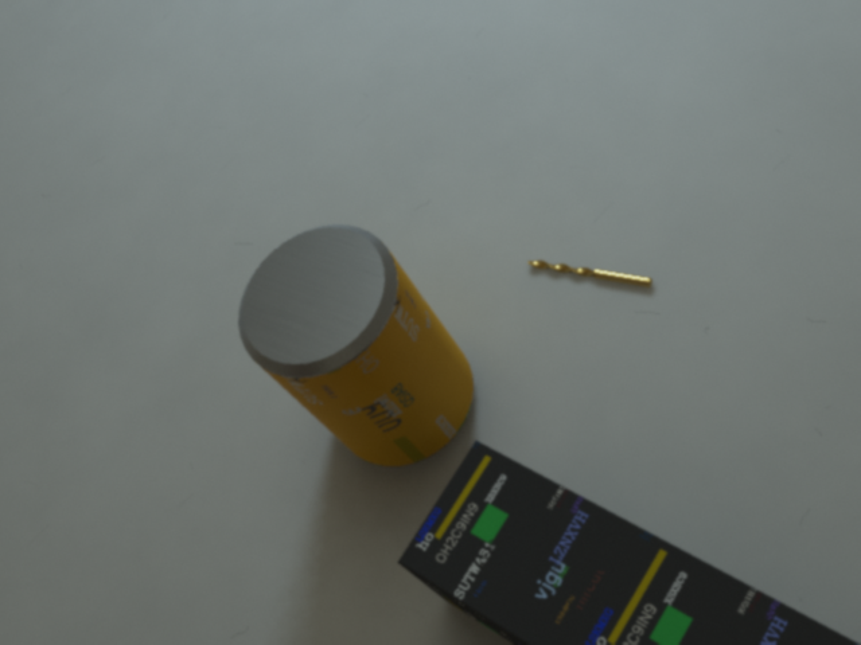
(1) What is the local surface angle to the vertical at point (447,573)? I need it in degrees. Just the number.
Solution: 90
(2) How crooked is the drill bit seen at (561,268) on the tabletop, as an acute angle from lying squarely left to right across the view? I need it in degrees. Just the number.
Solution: 23
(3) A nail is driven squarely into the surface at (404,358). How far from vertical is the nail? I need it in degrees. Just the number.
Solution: 90
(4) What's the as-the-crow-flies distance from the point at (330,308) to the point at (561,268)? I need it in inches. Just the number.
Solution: 5.8
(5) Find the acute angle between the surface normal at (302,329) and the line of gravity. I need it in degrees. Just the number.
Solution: 0
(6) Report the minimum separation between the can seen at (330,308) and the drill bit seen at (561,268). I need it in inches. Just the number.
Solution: 2.2
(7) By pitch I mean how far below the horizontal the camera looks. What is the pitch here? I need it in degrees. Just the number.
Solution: 55
